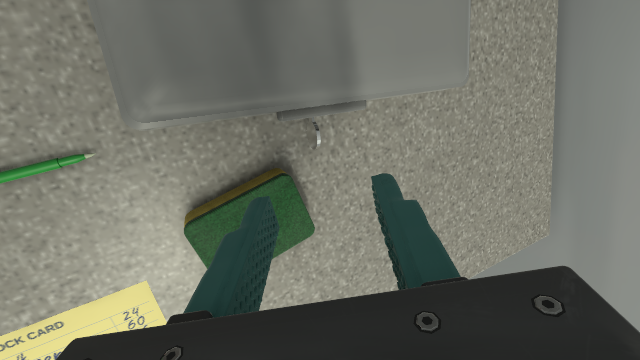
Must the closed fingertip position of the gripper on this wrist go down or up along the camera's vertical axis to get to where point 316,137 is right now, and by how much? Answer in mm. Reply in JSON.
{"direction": "up", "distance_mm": 46}

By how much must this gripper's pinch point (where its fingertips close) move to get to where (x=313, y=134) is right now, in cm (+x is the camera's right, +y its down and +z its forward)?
(-0.7, -4.9, 9.2)

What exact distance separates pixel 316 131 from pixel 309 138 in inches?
0.75

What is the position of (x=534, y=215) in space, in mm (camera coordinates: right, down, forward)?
(319, 53, 444)

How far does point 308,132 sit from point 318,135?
0.062 feet

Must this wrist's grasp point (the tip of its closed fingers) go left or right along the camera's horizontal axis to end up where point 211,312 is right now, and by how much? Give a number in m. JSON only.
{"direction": "left", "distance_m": 0.033}

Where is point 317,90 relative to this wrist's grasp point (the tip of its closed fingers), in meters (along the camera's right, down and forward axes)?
(-0.003, -0.069, 0.039)

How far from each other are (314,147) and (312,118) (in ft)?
0.078

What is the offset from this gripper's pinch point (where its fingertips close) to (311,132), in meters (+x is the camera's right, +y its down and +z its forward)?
(-0.009, -0.051, 0.095)

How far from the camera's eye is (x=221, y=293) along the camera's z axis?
0.092 m

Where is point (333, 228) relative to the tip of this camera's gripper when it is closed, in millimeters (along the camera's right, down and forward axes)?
(13, 40, 163)

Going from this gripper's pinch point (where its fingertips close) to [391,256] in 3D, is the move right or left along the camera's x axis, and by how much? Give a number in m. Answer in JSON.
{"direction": "right", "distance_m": 0.024}

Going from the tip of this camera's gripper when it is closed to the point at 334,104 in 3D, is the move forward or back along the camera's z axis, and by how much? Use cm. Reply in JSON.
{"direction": "forward", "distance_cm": 6.4}

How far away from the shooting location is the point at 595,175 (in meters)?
0.434

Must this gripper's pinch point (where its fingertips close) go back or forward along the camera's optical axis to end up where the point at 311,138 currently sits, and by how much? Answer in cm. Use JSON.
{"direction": "forward", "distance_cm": 9.8}

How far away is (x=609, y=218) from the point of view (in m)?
0.435

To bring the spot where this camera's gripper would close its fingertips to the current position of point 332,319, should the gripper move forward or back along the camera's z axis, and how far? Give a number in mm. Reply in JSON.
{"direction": "back", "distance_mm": 93}

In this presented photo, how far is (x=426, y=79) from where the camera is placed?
8.71 inches

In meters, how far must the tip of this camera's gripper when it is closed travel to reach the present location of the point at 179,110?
0.094

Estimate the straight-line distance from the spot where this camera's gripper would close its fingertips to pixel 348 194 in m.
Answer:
0.163
